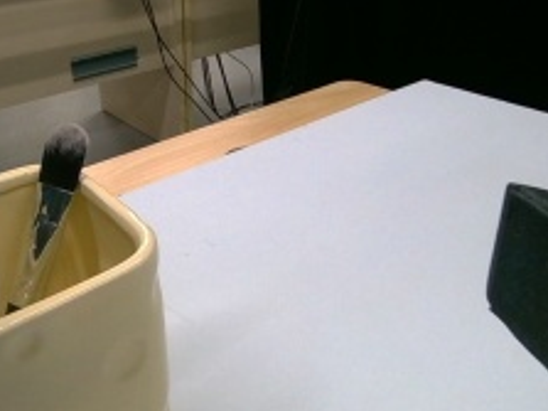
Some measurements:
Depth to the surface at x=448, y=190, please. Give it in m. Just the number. 0.417
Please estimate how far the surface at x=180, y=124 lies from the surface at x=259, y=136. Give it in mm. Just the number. 1316
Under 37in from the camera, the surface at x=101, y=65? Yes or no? No.
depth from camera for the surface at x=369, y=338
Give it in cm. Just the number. 28.4
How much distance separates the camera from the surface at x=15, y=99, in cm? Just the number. 132.8
